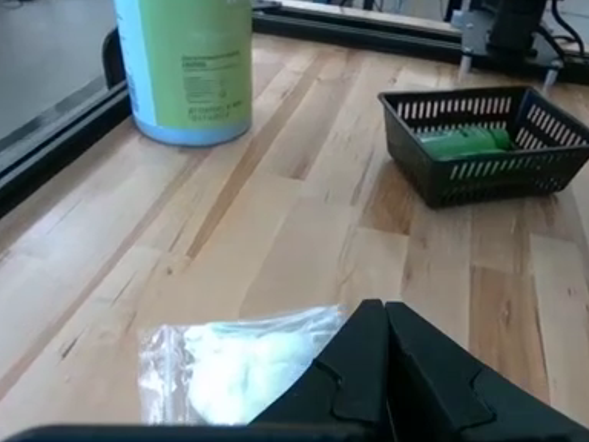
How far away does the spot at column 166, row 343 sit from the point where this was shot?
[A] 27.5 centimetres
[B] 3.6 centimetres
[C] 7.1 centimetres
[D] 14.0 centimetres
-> [A] 27.5 centimetres
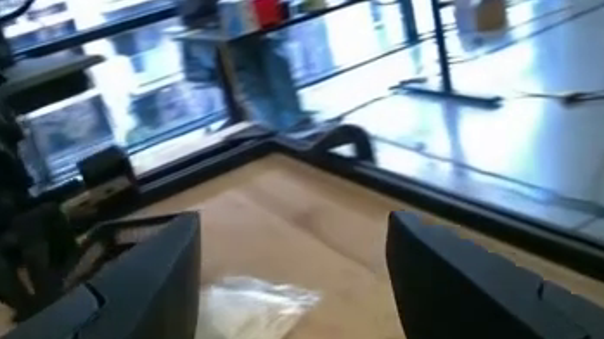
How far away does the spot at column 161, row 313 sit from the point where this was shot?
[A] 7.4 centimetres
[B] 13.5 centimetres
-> [A] 7.4 centimetres
